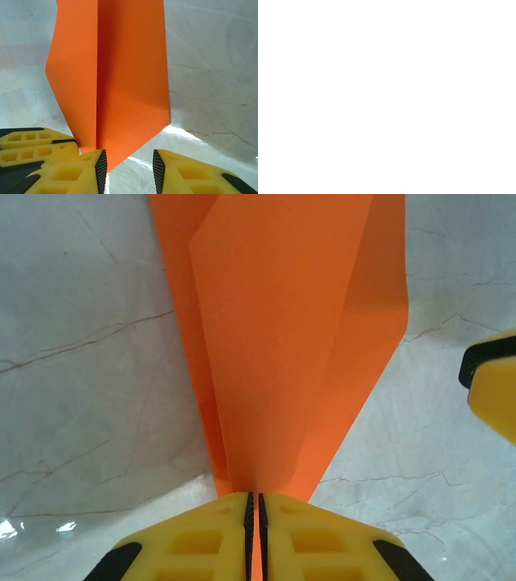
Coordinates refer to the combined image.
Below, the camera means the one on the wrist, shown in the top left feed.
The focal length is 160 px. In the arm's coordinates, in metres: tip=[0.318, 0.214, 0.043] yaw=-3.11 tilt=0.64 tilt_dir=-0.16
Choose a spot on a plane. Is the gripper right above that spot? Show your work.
Plane: pixel (120, 72)
Going straight down, the gripper lands at: (155, 132)
Error right in the picture ≈ -0.029 m
Error up in the picture ≈ 0.042 m
Picture right, in the arm's axes = (cos(yaw), sin(yaw)) = (cos(-3.11), sin(-3.11)) = (-1.000, -0.032)
Picture up, in the arm's axes = (-sin(yaw), cos(yaw)) = (0.032, -1.000)
Move = error right × picture right + error up × picture up = -0.029 × (-1.000, -0.032) + 0.042 × (0.032, -1.000) = (0.030, -0.041) m
Target = tip + move = (0.318, 0.214) + (0.030, -0.041) = (0.348, 0.173) m
Length of the move = √(0.030² + (-0.041)²) = 0.051 m
Lined up (within 0.02 m)? 0.051 ≥ 0.02, so no
